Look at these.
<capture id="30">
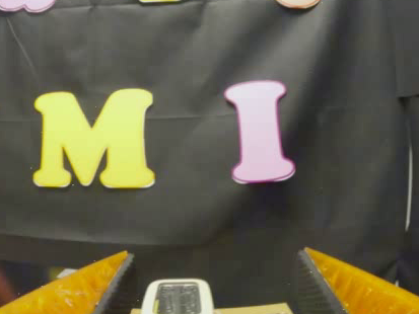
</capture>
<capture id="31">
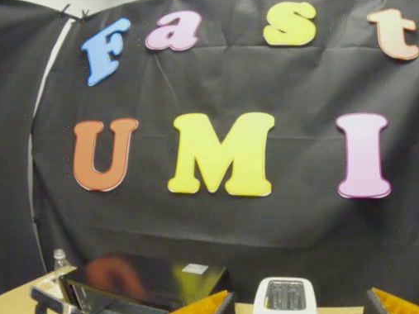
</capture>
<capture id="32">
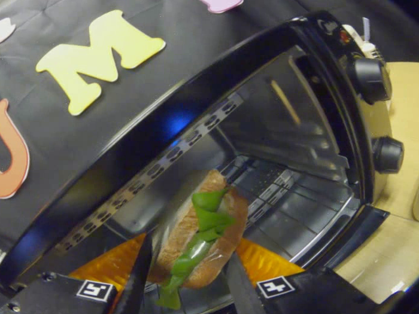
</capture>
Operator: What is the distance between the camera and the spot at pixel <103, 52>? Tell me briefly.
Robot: Approximately 404 millimeters.
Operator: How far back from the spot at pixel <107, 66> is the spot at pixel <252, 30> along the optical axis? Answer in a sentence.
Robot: That's about 90 millimeters.
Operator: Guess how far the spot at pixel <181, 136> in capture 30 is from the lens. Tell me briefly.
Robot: Somewhere near 848 millimeters.
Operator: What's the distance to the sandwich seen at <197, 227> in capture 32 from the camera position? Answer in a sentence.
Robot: It's 99 millimeters away.
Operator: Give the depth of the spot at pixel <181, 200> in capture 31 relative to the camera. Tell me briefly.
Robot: Around 871 millimeters.
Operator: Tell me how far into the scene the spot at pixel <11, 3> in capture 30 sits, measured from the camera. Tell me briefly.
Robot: Close to 771 millimeters.
